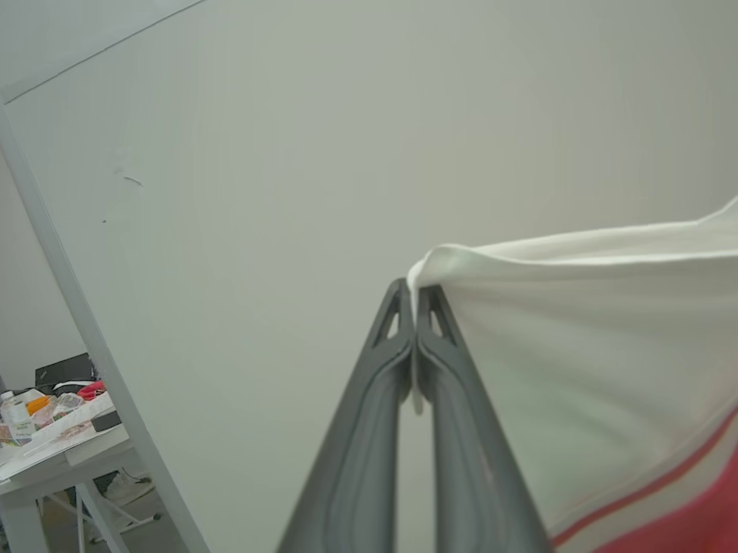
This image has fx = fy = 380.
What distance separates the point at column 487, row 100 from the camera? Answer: around 354 millimeters
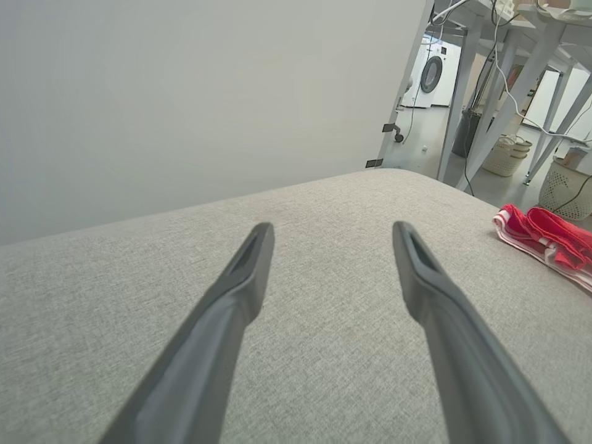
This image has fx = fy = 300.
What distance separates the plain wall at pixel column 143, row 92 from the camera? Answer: around 400 millimeters
